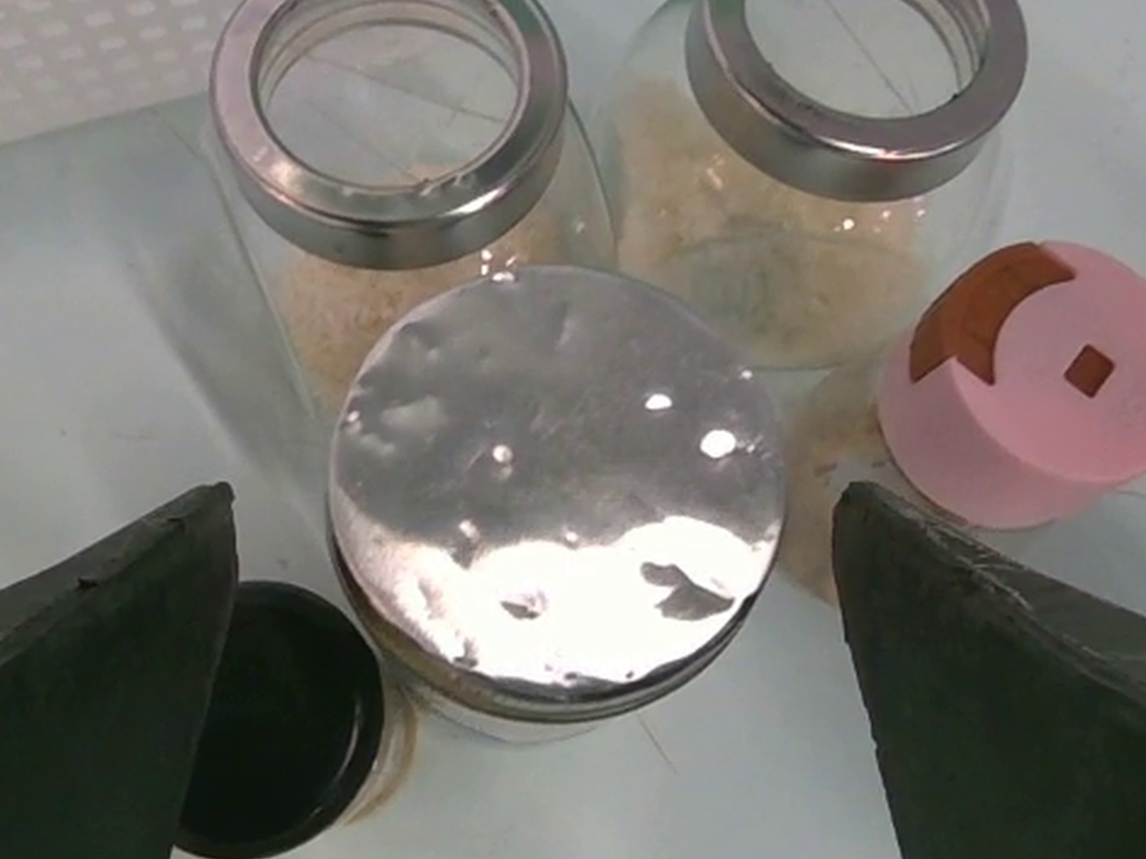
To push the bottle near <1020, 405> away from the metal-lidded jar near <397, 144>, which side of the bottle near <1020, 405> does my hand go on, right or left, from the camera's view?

left

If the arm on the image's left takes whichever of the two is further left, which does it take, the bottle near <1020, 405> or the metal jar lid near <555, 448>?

the metal jar lid

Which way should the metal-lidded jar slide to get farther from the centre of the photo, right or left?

left

